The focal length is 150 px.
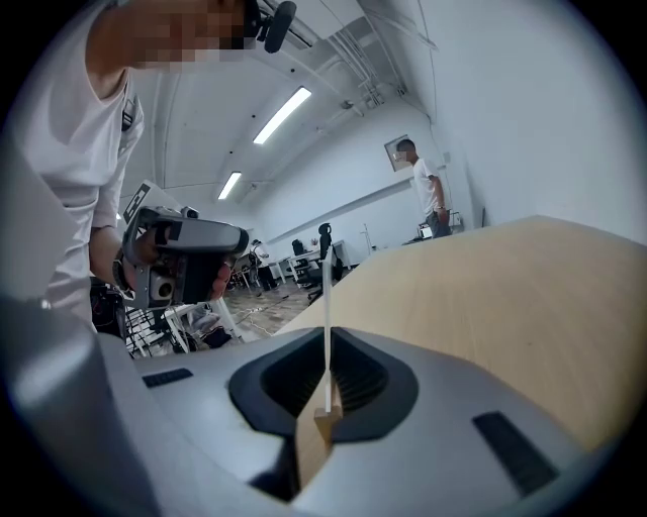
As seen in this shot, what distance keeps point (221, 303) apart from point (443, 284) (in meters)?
2.516

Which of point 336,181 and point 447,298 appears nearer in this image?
point 447,298

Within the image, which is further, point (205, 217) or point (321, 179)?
point (205, 217)

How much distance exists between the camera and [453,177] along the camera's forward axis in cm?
181.8

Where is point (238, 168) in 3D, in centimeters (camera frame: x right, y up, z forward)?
(-223.9, 219.5, 325.3)

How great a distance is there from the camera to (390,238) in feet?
9.719

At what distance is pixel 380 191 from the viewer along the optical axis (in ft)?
9.061

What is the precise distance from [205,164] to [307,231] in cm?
310.2

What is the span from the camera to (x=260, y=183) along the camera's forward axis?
3968mm

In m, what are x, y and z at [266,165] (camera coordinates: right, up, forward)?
(-1.583, 2.366, 3.546)

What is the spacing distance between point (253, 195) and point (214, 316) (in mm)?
4177

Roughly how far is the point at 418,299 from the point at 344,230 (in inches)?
129.12

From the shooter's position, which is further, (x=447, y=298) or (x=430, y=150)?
(x=430, y=150)

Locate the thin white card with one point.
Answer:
(326, 303)

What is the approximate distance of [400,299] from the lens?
351mm

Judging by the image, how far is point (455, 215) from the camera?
2035mm

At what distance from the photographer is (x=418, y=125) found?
1.878 meters

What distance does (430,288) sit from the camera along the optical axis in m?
0.341
